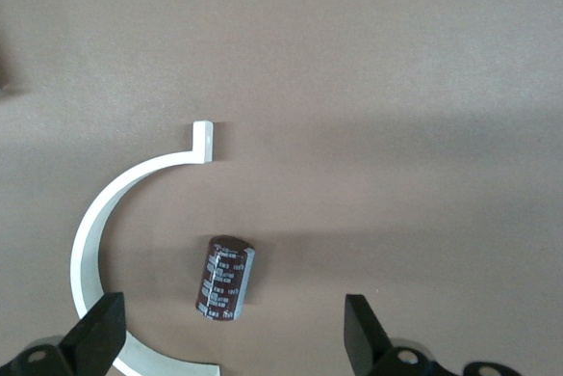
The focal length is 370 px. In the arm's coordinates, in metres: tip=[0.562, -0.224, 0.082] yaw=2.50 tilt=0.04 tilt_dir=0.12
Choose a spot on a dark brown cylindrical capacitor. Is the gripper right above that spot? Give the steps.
Dark brown cylindrical capacitor: pixel (226, 274)
Spot straight below the gripper: (244, 263)
Gap right in the picture ≈ -0.011 m
Gap up in the picture ≈ -0.007 m
Picture right, in the arm's axes = (cos(yaw), sin(yaw)) = (cos(2.50), sin(2.50)) = (-0.801, 0.598)
Picture up, in the arm's axes = (-sin(yaw), cos(yaw)) = (-0.598, -0.801)
Move = gap right × picture right + gap up × picture up = -0.011 × (-0.801, 0.598) + (-0.007) × (-0.598, -0.801) = (0.013, -0.001) m
New position = tip + move = (0.562, -0.224) + (0.013, -0.001) = (0.575, -0.225) m
Distance to move = √(0.013² + (-0.001)²) = 0.013 m
Lined up (within 0.02 m)? 0.013 < 0.02, so yes
